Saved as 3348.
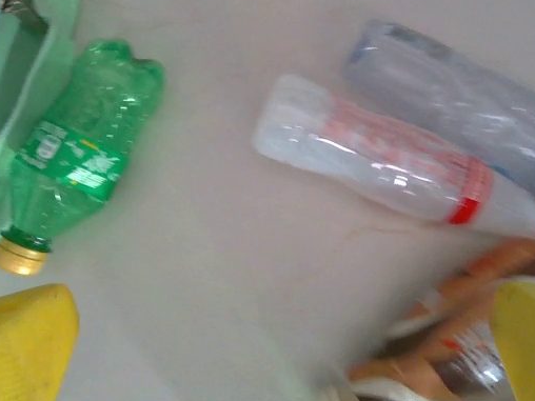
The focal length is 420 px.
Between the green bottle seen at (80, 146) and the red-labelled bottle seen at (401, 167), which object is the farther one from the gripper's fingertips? The green bottle
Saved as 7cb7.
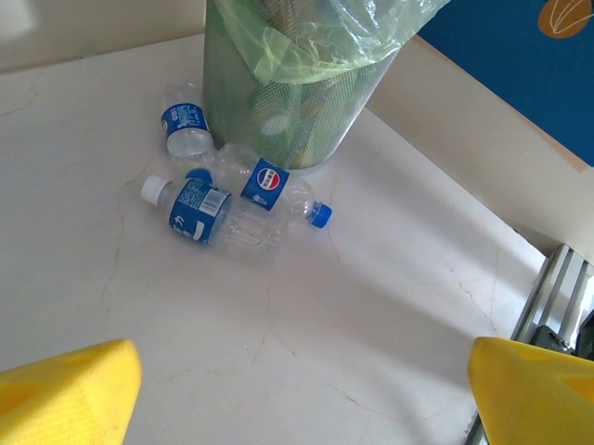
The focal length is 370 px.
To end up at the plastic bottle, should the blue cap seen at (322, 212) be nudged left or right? Left
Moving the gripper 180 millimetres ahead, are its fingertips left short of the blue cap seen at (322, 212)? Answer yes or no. Yes
